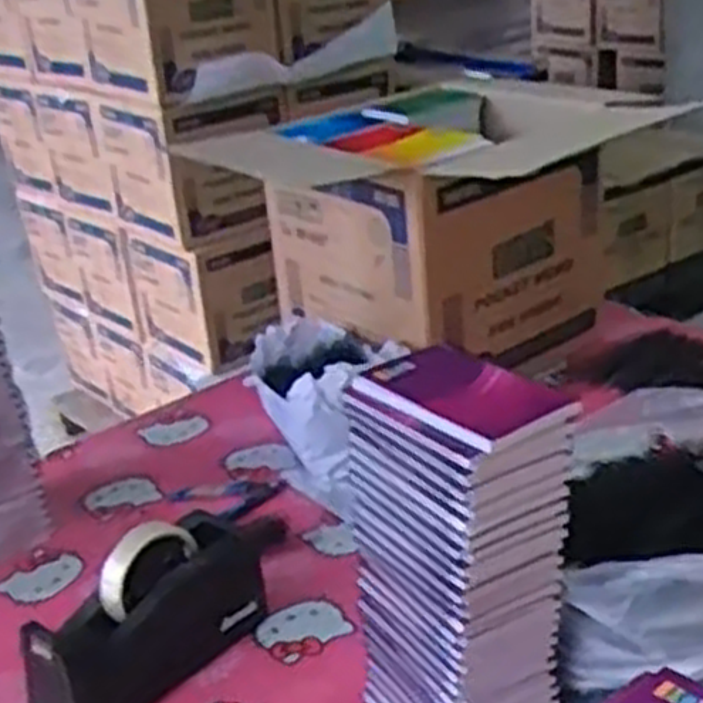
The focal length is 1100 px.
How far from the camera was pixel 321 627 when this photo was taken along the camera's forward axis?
3.123 feet

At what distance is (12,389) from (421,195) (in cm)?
46.4

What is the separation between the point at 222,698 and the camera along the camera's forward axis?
2.866 ft

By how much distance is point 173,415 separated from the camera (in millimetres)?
1384

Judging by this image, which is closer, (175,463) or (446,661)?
(446,661)

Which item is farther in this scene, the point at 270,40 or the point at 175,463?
the point at 270,40

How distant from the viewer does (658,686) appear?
0.57 meters

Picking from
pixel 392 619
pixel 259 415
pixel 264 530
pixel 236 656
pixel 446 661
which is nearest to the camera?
pixel 446 661

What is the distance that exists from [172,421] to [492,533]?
754 mm

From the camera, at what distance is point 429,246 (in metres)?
1.21

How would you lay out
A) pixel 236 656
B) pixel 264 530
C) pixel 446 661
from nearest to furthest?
pixel 446 661, pixel 236 656, pixel 264 530

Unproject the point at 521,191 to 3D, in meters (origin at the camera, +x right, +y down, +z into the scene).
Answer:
(0.194, -0.181, 1.259)

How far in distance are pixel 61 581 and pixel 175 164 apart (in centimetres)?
159.8

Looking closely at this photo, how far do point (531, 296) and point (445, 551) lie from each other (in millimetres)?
717

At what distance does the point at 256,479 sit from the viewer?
1.23m

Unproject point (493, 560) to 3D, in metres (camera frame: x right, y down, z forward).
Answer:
(0.091, 0.133, 0.690)

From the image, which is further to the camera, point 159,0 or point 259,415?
point 159,0

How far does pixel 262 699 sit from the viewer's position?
34.33 inches

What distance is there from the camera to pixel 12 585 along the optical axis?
1071 millimetres

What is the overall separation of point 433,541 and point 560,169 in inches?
28.22

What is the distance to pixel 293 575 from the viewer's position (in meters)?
1.04

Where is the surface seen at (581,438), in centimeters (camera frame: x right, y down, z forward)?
(21.0, 7.9, 98.8)

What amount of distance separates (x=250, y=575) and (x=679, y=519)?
0.36 meters
